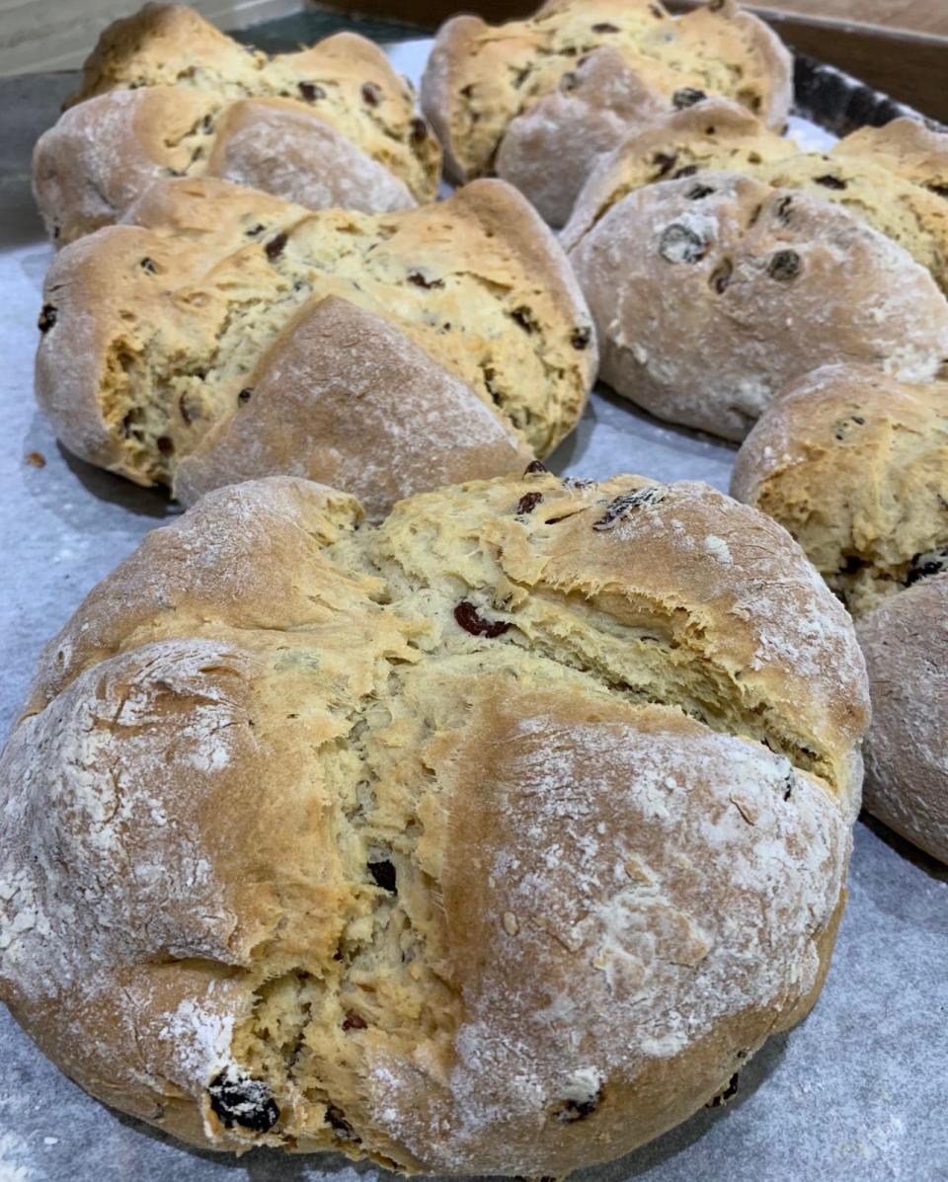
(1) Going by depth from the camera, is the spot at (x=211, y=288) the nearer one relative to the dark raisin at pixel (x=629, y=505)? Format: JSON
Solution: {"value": false}
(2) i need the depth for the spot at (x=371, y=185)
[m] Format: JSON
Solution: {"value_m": 0.447}
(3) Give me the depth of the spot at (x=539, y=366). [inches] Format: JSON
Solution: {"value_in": 15.8}
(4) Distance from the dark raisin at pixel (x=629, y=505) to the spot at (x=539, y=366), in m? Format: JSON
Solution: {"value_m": 0.094}
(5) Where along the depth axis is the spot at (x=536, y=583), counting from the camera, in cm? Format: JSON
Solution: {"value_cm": 31.2}
